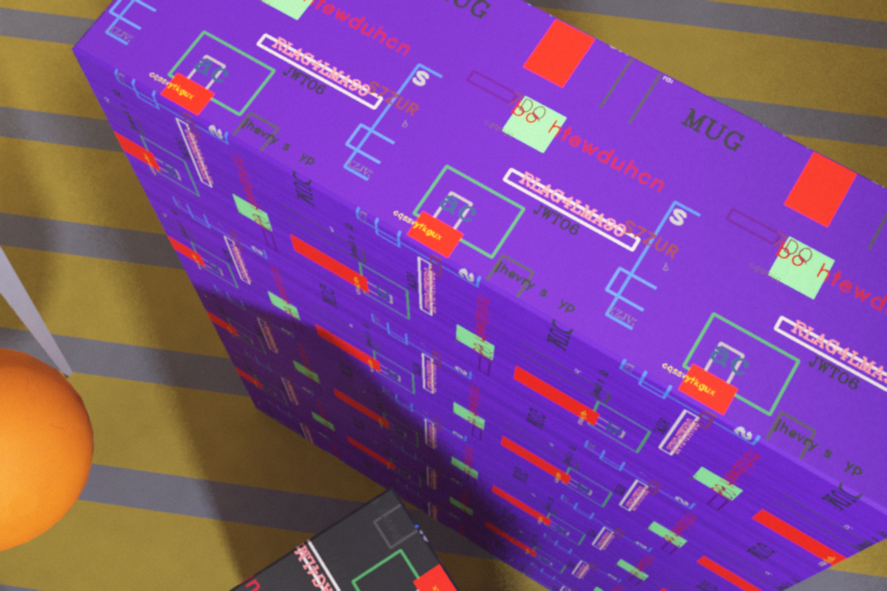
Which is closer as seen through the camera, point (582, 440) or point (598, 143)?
point (598, 143)

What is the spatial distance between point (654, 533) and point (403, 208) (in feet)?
0.428

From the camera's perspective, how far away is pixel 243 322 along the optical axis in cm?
38.4

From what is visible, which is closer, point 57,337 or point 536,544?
point 536,544

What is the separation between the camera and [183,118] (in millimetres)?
252

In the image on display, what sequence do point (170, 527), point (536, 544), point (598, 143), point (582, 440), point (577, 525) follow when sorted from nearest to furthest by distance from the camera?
point (598, 143) → point (582, 440) → point (577, 525) → point (536, 544) → point (170, 527)

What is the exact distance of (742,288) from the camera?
23.4 centimetres

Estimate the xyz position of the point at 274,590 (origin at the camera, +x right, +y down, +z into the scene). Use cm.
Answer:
(-3.8, 6.6, 26.8)

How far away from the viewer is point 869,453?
0.728ft

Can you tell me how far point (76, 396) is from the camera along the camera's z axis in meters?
0.394

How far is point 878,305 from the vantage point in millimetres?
233

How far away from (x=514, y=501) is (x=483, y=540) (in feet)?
0.310

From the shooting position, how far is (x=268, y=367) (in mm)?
423

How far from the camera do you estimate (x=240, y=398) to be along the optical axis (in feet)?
1.682

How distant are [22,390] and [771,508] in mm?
234

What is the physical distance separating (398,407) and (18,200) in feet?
0.883

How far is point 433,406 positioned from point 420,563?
0.242ft

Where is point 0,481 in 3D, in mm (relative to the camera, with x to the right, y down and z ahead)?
(-135, 57, 364)

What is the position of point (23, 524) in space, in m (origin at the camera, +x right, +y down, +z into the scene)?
(-0.132, 0.072, 0.377)

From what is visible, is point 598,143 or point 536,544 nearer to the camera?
point 598,143

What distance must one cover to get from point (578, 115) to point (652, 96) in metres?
0.016

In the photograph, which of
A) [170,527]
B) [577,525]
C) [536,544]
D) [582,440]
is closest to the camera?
[582,440]

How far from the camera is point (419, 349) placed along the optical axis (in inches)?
11.72
